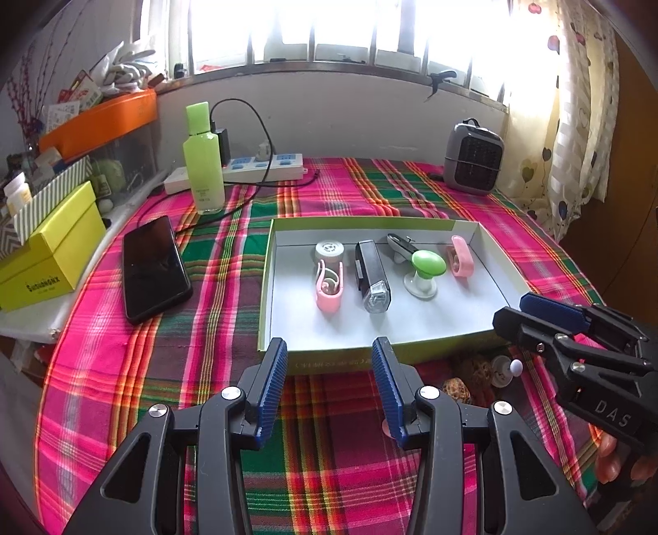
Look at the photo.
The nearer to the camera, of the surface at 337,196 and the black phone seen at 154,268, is the black phone seen at 154,268.
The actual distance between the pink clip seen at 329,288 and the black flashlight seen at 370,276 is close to 35 mm.
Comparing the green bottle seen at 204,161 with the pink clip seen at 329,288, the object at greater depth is the green bottle.
